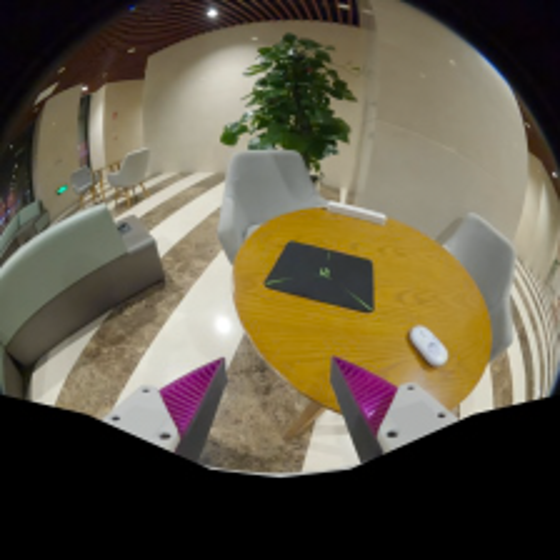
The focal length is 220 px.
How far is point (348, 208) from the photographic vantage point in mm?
790

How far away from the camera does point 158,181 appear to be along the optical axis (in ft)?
12.575

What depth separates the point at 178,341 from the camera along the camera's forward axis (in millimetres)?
1180

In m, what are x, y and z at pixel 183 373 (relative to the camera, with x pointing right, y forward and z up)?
(-0.523, 1.023, -0.512)

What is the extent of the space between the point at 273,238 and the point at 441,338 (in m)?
0.522

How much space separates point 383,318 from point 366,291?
8.3 centimetres

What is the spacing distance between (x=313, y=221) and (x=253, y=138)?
1147mm

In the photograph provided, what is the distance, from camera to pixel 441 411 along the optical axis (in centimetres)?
6.4

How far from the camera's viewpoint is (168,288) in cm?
150.5

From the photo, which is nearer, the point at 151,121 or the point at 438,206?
the point at 438,206

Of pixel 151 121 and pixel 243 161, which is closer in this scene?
pixel 243 161

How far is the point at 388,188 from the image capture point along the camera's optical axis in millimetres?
1085

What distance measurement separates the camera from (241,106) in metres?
3.058

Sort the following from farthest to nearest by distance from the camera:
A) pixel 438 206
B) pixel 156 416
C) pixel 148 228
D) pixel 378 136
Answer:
1. pixel 148 228
2. pixel 438 206
3. pixel 378 136
4. pixel 156 416

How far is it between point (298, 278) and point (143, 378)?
106.8 cm

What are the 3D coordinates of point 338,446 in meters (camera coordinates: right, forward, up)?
(0.289, 0.811, -0.826)

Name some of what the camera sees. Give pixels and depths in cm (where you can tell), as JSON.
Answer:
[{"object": "round wooden table", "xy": [301, 313], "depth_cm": 42.6}, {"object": "grey sofa", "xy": [76, 271]}, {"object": "white mouse", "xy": [431, 346], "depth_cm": 34.0}, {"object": "large potted plant", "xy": [296, 96], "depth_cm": 122.0}, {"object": "black mouse mat", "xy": [323, 273], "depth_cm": 52.3}]

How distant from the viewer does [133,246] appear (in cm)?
117.3
